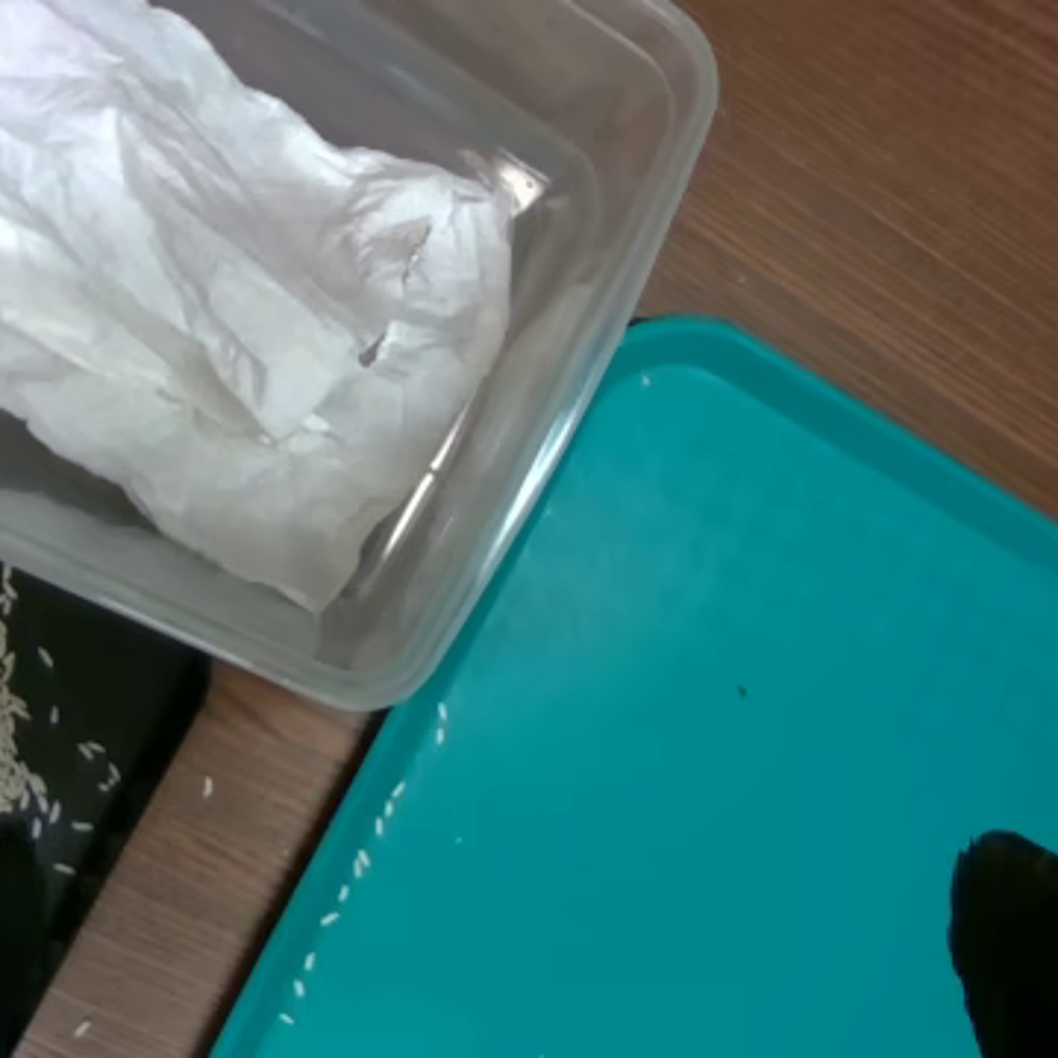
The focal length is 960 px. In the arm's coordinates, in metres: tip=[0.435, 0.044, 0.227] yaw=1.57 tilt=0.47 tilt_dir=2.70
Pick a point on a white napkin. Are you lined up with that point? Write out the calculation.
White napkin: pixel (195, 283)
Where the gripper would land: (377, 656)
Gap right in the picture: about -0.045 m
Gap up in the picture: about 0.094 m
Picture right, in the arm's axes = (cos(yaw), sin(yaw)) = (cos(1.57), sin(1.57)) = (0.001, 1.000)
Picture up, in the arm's axes = (-sin(yaw), cos(yaw)) = (-1.000, 0.001)
Move = gap right * picture right + gap up * picture up = -0.045 * (0.001, 1.000) + 0.094 * (-1.000, 0.001) = (-0.094, -0.045) m
New position = tip + move = (0.435, 0.044) + (-0.094, -0.045) = (0.341, -0.001) m
Distance to move = sqrt((-0.094)^2 + (-0.045)^2) = 0.104 m
Lined up (within 0.02 m)? 0.104 >= 0.02, so no
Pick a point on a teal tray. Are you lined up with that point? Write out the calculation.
Teal tray: pixel (803, 671)
Where the gripper would land: (377, 656)
Gap right in the picture: about 0.165 m
Gap up in the picture: about -0.025 m
Picture right, in the arm's axes = (cos(yaw), sin(yaw)) = (cos(1.57), sin(1.57)) = (0.001, 1.000)
Picture up, in the arm's axes = (-sin(yaw), cos(yaw)) = (-1.000, 0.001)
Move = gap right * picture right + gap up * picture up = 0.165 * (0.001, 1.000) + (-0.025) * (-1.000, 0.001) = (0.025, 0.165) m
New position = tip + move = (0.435, 0.044) + (0.025, 0.165) = (0.460, 0.209) m
Distance to move = sqrt(0.025^2 + 0.165^2) = 0.167 m
Lined up (within 0.02 m)? 0.167 >= 0.02, so no
